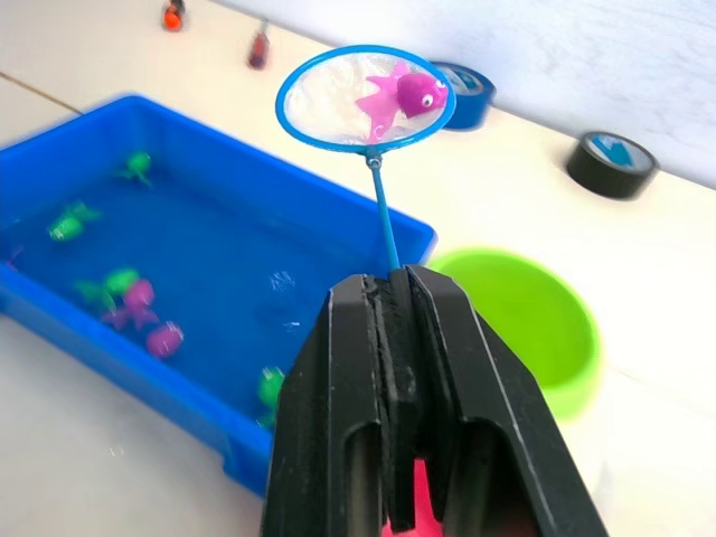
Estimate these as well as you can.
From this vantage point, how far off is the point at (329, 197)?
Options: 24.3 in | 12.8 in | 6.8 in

12.8 in

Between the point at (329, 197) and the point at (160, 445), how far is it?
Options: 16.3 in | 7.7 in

7.7 in

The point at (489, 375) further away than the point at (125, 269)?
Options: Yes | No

No

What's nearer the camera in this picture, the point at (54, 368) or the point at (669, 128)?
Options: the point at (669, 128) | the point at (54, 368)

the point at (54, 368)

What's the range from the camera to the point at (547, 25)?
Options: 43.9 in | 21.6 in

21.6 in

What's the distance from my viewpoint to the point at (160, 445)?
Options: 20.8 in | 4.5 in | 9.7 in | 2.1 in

9.7 in

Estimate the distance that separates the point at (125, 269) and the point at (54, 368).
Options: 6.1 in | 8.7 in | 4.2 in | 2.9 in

2.9 in

